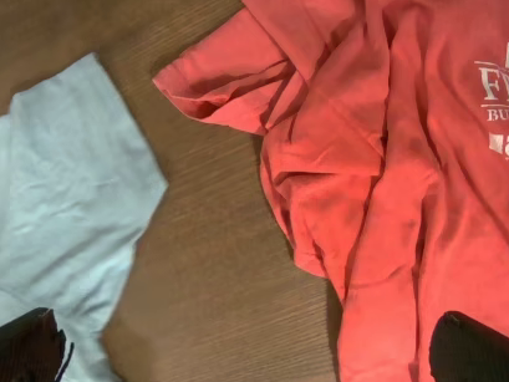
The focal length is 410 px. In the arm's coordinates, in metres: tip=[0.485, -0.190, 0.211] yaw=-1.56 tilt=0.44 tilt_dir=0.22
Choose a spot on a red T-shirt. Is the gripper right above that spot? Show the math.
Red T-shirt: pixel (432, 80)
Spot straight below the gripper: (274, 228)
Gap right in the image ≈ 0.106 m
Gap up in the image ≈ 0.103 m
Image right, in the arm's axes = (cos(yaw), sin(yaw)) = (cos(-1.56), sin(-1.56)) = (0.011, -1.000)
Image up, in the arm's axes = (-sin(yaw), cos(yaw)) = (1.000, 0.011)
Move = gap right * image right + gap up * image up = 0.106 * (0.011, -1.000) + 0.103 * (1.000, 0.011) = (0.104, -0.105) m
Target = tip + move = (0.485, -0.190) + (0.104, -0.105) = (0.589, -0.295) m
Distance to move = sqrt(0.104^2 + (-0.105)^2) = 0.148 m
Lined up (within 0.02 m)? 0.148 >= 0.02, so no
